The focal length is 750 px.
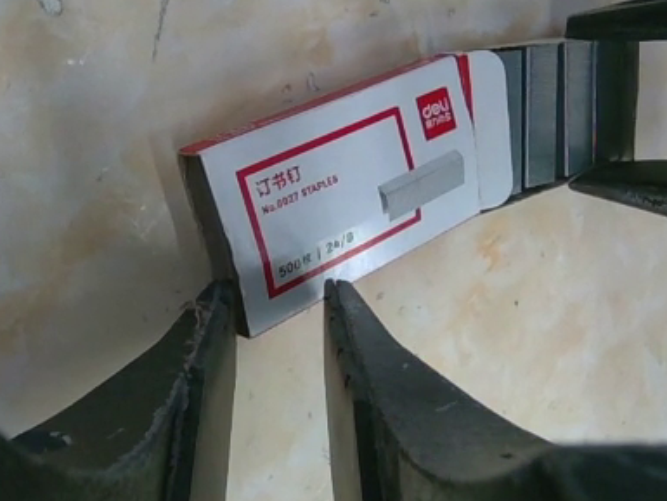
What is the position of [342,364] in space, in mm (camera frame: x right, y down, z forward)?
(1, 18, 123)

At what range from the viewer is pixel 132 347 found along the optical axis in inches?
5.62

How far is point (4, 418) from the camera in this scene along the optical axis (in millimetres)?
129

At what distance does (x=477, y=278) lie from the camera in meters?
0.204

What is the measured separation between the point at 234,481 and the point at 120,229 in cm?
6.2

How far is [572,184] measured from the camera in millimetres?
208

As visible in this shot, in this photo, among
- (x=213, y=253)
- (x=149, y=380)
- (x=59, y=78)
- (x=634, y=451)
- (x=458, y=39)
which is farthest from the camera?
(x=458, y=39)

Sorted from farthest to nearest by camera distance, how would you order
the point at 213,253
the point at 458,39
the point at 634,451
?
the point at 458,39 > the point at 213,253 > the point at 634,451

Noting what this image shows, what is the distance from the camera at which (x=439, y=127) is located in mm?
168

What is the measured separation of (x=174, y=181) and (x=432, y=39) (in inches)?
3.00

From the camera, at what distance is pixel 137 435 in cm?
7.5

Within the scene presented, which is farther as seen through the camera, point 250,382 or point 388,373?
point 250,382

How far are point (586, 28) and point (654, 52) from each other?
0.062 metres

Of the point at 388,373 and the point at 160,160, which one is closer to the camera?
the point at 388,373

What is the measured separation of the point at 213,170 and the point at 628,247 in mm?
162

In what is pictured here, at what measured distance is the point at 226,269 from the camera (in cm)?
14.6

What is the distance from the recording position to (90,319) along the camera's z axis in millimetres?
136

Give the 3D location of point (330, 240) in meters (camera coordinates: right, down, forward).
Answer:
(-0.001, -0.002, 0.155)

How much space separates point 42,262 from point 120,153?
0.079 ft

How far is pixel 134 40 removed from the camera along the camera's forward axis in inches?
5.22

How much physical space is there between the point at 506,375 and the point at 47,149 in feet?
0.476

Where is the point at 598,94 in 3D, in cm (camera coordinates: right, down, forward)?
(7.0, -4.2, 20.2)
